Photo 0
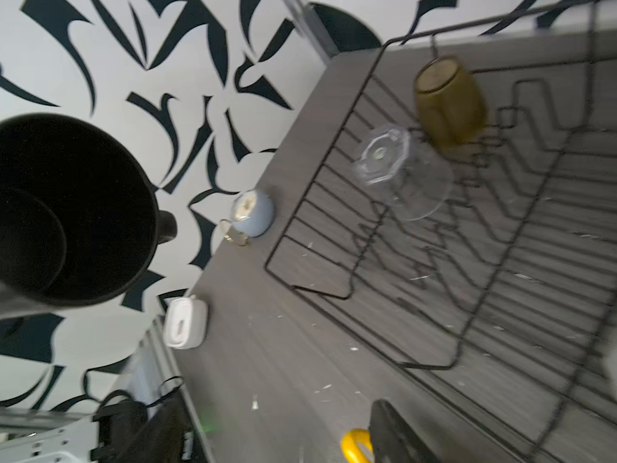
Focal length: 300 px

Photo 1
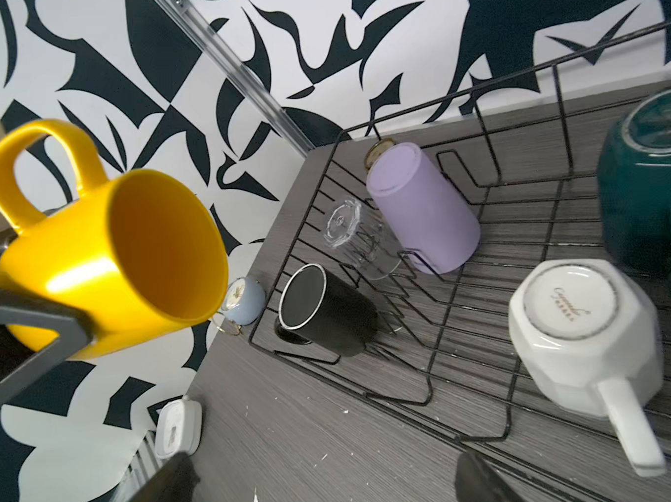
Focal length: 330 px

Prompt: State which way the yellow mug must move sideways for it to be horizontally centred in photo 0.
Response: left

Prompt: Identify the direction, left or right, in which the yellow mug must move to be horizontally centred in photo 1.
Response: right

